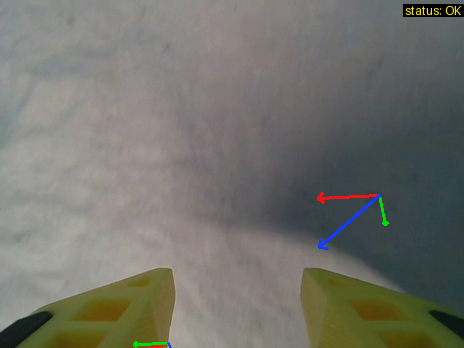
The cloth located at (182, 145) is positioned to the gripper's left.
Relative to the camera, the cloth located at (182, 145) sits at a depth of 13.8 centimetres.
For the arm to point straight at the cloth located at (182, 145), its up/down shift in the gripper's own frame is 2.5 centimetres up.
